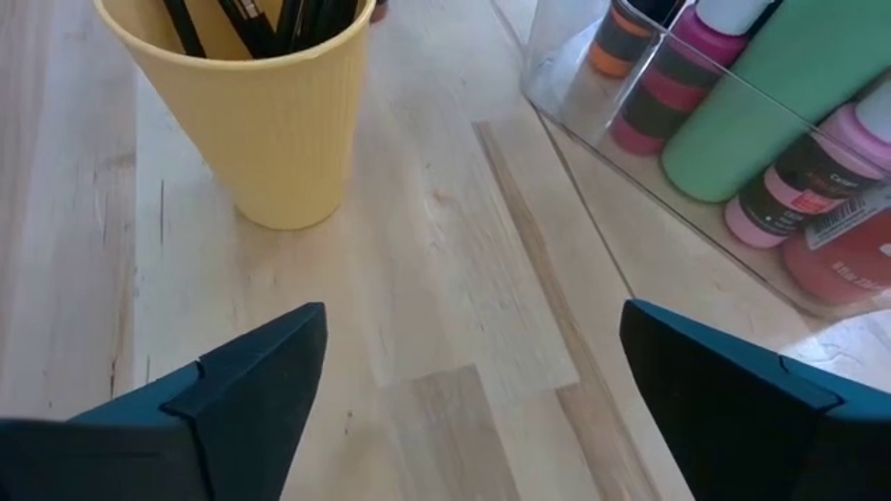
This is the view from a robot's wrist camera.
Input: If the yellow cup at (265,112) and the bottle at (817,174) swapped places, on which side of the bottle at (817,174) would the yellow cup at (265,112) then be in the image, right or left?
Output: Right
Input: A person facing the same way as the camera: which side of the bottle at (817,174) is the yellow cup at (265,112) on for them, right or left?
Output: Left
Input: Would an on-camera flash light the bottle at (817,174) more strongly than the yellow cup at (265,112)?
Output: No
